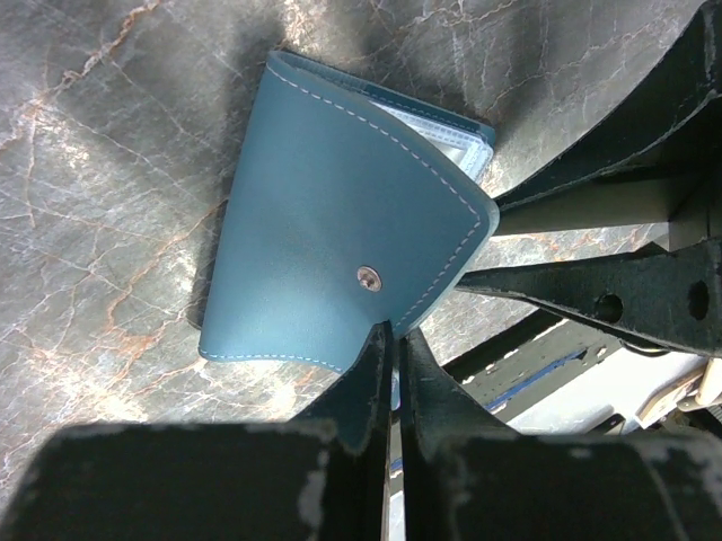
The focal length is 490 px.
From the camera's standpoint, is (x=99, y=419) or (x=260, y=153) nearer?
(x=260, y=153)

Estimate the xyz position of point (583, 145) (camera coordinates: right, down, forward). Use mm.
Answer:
(63, -36, 134)

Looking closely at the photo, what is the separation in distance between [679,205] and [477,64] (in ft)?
0.262

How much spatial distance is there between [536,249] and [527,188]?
0.329 ft

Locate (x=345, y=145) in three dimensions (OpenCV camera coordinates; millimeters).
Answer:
(-3, -30, 119)

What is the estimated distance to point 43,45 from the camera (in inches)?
4.15

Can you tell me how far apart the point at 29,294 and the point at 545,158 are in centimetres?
18.6

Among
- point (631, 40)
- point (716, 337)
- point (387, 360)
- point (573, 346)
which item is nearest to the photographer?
point (716, 337)

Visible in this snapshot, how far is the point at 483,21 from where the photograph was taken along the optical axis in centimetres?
14.4

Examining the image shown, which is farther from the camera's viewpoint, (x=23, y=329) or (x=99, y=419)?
(x=99, y=419)

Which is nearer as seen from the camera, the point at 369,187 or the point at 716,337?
the point at 716,337

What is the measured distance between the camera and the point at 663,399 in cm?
62.3

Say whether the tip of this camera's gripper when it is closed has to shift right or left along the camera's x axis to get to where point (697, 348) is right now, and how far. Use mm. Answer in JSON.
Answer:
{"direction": "right", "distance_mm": 54}

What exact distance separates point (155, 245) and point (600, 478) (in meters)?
0.141

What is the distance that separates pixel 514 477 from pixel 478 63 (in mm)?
148

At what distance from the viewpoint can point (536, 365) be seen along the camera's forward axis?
352 millimetres

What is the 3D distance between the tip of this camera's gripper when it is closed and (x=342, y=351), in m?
0.020

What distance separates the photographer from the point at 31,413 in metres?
0.171

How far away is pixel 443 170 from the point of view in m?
0.106

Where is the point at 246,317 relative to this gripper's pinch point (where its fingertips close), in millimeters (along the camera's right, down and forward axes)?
(-48, -4, 14)

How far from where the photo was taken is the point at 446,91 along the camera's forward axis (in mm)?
155

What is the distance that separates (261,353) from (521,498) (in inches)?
5.84

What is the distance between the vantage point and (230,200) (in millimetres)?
146

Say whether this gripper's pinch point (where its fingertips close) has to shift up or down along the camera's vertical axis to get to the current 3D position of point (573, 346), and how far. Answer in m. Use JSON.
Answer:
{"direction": "down", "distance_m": 0.039}

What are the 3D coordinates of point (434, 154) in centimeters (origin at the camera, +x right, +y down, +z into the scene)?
(1.6, -2.5, 10.7)

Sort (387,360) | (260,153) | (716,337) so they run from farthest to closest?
(260,153) > (387,360) > (716,337)

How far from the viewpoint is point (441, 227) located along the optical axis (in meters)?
0.111
